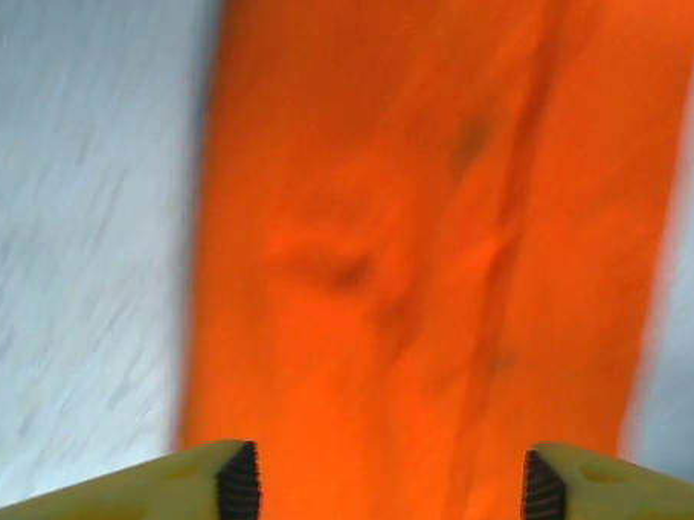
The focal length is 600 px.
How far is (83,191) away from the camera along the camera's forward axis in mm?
203

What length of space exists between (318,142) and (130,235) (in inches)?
2.96

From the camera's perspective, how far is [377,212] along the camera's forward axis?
0.24m

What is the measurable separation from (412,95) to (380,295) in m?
0.08

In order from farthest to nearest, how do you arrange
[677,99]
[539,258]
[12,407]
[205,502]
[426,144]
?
[677,99], [539,258], [426,144], [12,407], [205,502]

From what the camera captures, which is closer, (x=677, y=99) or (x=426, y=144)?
(x=426, y=144)

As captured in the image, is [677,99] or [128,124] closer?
[128,124]

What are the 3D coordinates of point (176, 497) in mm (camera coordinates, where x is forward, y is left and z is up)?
(72, 20, -28)

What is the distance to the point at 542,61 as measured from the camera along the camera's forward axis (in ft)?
0.89

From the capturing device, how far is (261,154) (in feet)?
0.71

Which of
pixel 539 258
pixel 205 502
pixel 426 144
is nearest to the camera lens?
pixel 205 502

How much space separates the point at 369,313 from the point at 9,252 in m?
0.13

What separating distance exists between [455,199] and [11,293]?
0.559 ft

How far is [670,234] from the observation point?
32.2 centimetres

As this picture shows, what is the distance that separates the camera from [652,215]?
0.31 metres

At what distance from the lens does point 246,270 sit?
0.710ft

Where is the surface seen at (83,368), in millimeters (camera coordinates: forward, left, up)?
(207, 90, -37)

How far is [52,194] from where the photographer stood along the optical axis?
7.87 inches

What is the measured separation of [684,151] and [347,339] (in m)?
0.23

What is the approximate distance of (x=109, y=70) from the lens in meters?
0.20

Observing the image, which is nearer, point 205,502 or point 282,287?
point 205,502

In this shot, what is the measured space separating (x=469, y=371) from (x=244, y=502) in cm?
19.1

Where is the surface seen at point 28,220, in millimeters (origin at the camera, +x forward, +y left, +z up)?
(198, 103, 13)
